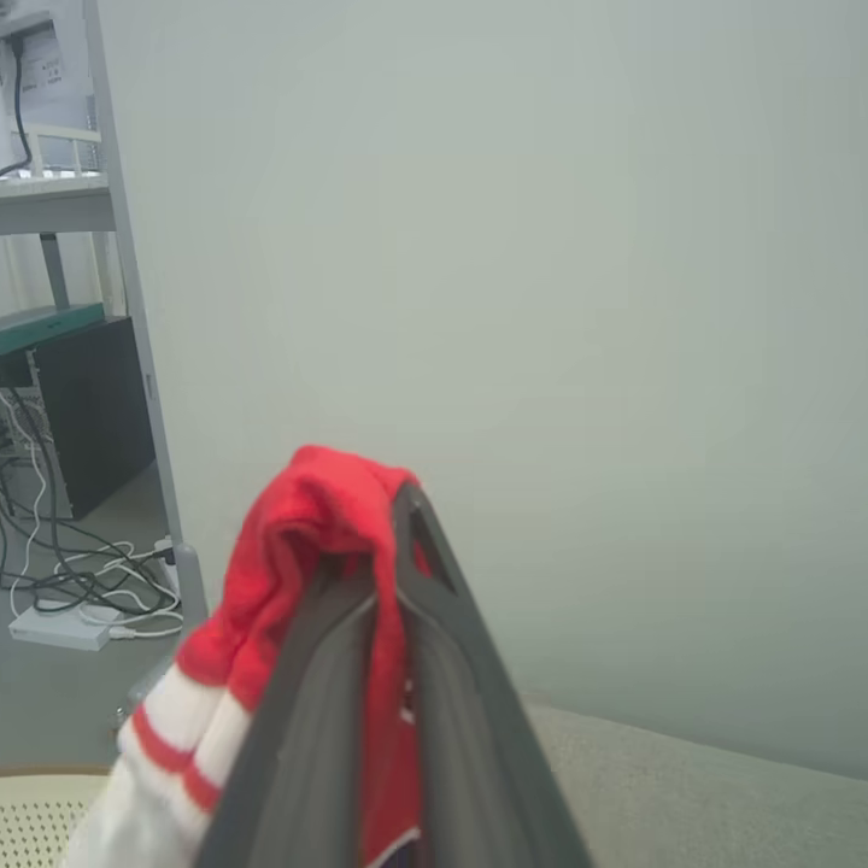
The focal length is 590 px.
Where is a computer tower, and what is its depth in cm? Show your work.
Position in the image: (72, 377)
Edge pixels: (48, 339), (86, 514)
Apparent span = √((86 - 48)² + (514 - 339)²) = 179 px
Real span ≈ 41.3 cm
Distance = focal length × real span / apparent span = 590 × 41.3 / 179 = 136.1 cm
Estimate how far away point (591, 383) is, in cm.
57.0
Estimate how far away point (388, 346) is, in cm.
63.7
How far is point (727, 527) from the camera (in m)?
0.567
